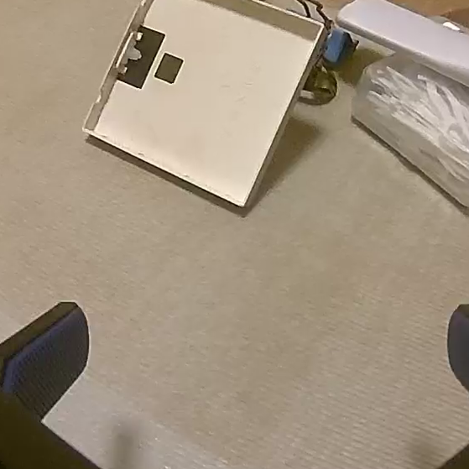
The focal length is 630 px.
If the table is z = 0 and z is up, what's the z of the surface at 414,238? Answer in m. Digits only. 0.000
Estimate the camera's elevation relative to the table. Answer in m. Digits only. 0.213
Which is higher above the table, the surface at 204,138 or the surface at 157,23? surface at 157,23
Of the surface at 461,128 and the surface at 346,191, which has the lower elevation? surface at 346,191
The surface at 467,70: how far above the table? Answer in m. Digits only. 0.040
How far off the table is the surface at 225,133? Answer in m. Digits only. 0.021
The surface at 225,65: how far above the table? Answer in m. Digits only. 0.038
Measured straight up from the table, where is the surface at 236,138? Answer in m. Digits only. 0.021
